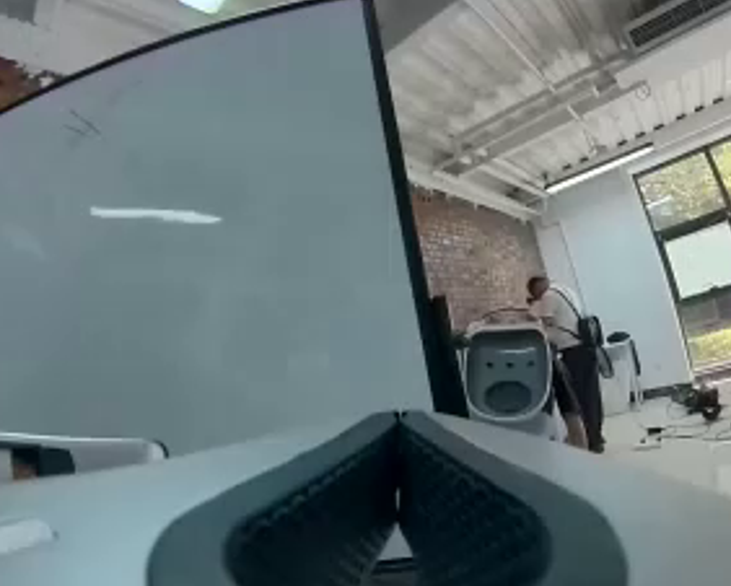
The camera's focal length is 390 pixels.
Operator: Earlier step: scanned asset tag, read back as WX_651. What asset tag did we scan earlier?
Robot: WX_651
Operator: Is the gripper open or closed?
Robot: The gripper looks closed, with its fingertips meeting.
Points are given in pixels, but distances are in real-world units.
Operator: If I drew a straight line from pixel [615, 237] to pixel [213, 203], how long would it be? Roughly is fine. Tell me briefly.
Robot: Just about 391 cm.
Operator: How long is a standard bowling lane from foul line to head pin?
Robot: 60 feet, about 18.3 m
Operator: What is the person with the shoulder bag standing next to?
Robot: a grey and white chair-like object
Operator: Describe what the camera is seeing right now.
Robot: A tilted view of a bright room with a large whiteboard on the left, a person with a shoulder bag near a brick wall on the right, and dark gripper fingers at the bottom.
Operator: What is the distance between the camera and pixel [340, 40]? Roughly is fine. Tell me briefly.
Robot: Roughly 53 cm from the viewpoint.
